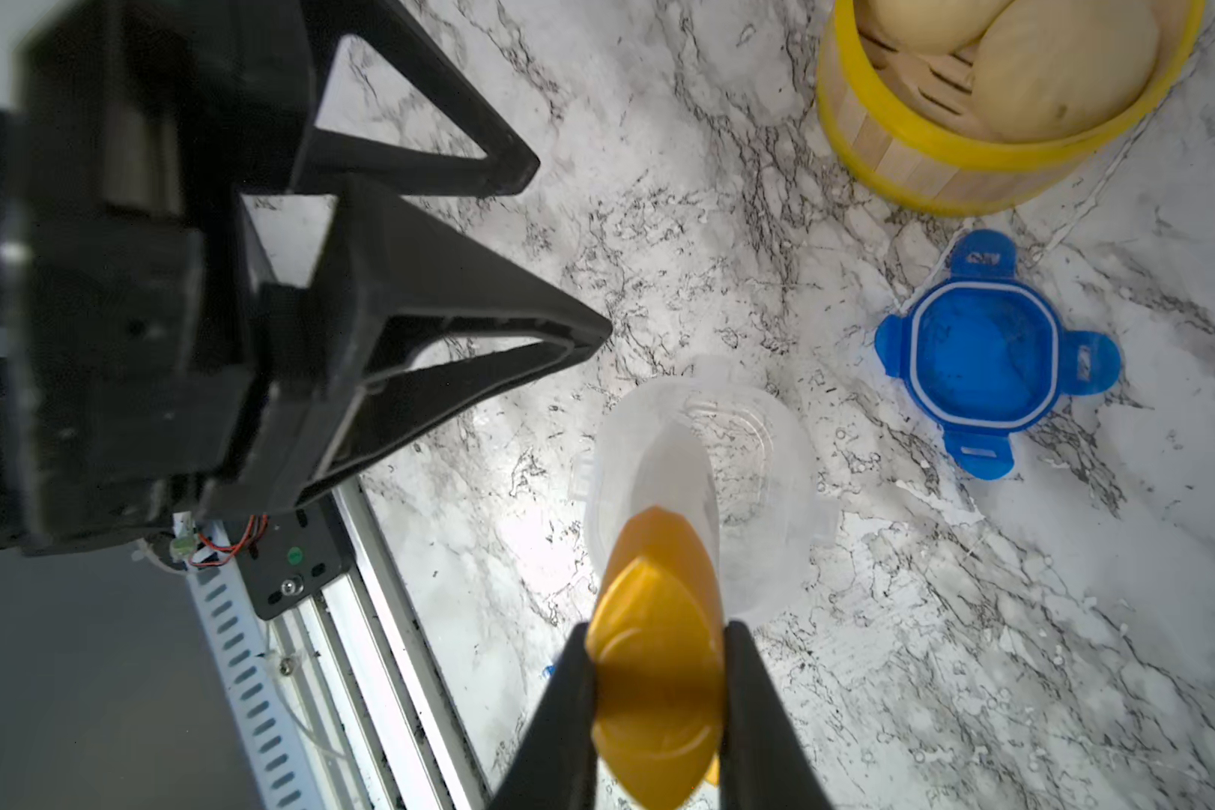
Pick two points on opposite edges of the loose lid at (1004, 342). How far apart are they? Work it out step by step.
Real span ~ 8.9 cm
Opposite edges: (930, 418), (1047, 300)
Span in pixels = sqrt((1047 - 930)**2 + (418 - 300)**2) = 166 px
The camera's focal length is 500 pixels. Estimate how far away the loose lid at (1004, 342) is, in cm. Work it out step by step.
Distance = focal length * real span / span in pixels = 500 * 8.9 / 166 = 26.8 cm
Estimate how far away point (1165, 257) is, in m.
0.282
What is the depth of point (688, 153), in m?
0.328
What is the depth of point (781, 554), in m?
0.291
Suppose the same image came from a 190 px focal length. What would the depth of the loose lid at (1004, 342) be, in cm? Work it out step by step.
Distance = focal length * real span / span in pixels = 190 * 8.9 / 166 = 10.2 cm
